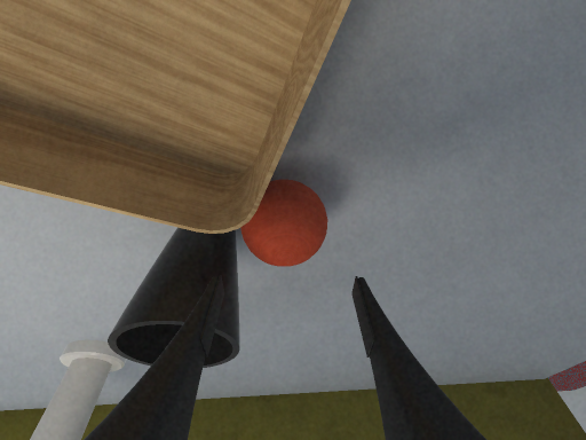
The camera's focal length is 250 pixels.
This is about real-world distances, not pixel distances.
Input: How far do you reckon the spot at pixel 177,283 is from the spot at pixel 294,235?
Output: 7.8 centimetres
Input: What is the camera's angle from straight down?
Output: 43 deg
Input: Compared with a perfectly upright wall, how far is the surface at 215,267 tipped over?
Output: 8 deg
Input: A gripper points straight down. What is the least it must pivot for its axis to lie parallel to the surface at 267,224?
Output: 42 deg
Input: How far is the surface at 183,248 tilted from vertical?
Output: 8 deg
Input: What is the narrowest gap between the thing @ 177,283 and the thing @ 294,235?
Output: 1.6 centimetres
